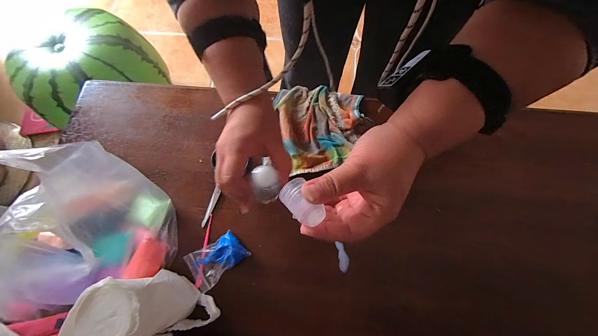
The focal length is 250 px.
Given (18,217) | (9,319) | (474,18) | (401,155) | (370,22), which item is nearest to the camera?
(401,155)

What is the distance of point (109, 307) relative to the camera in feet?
0.78

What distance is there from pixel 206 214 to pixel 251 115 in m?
0.20

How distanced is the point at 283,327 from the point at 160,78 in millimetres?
865

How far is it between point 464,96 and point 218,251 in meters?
0.34

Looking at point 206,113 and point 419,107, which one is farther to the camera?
point 206,113

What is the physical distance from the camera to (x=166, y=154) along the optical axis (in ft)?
1.41

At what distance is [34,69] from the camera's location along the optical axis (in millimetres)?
706

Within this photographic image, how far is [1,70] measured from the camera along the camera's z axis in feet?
4.38

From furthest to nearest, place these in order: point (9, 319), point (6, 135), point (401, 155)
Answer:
point (6, 135) > point (9, 319) > point (401, 155)

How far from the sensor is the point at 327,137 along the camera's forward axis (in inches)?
16.72

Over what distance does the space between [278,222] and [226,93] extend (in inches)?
7.95

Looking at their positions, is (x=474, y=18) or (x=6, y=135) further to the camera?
(x=6, y=135)

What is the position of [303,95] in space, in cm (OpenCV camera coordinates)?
(0.8, -13.1, 45.9)

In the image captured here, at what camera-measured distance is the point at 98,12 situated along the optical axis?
0.78 meters

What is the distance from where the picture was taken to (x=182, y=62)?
1118mm

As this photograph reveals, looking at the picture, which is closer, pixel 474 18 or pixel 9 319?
pixel 474 18

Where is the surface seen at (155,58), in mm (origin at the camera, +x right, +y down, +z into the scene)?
(-485, -371, 862)

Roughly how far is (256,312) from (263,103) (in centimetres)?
26.9

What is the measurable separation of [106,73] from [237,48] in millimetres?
664

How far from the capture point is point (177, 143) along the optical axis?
17.24 inches

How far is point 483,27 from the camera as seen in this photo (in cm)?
21.5

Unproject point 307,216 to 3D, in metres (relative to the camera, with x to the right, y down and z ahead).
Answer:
(0.006, 0.037, 0.198)
